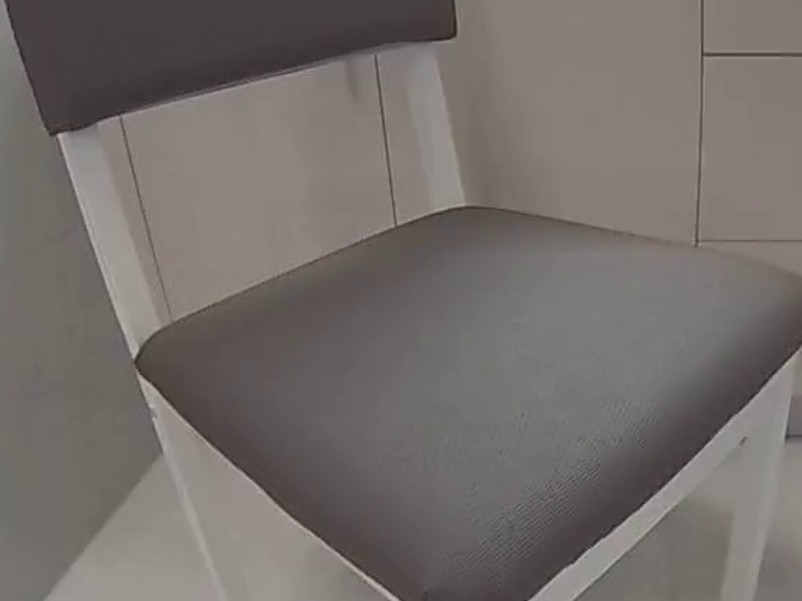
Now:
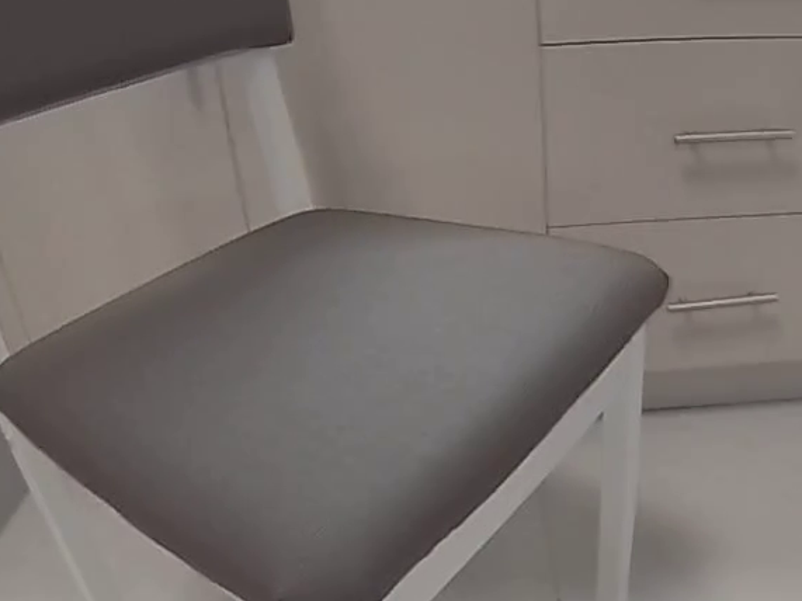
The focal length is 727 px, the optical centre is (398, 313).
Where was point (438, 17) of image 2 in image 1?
[599, 20]
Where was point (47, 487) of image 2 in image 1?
[184, 459]
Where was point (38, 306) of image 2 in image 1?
[191, 282]
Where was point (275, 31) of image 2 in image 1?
[441, 26]
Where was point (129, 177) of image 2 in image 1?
[281, 163]
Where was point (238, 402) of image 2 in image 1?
[390, 391]
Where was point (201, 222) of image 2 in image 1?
[349, 212]
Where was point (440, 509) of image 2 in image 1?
[589, 515]
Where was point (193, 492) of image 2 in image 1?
[342, 476]
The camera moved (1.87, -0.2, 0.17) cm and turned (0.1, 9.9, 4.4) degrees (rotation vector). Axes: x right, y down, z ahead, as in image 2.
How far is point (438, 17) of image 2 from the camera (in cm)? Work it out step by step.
Same point in image 1: (599, 20)
Lens distortion: too large to triangulate
Depth by eye ≈ 77.7 cm
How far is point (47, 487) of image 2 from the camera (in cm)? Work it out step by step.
Same point in image 1: (184, 459)
Lens distortion: too large to triangulate
Depth by eye ≈ 56.3 cm
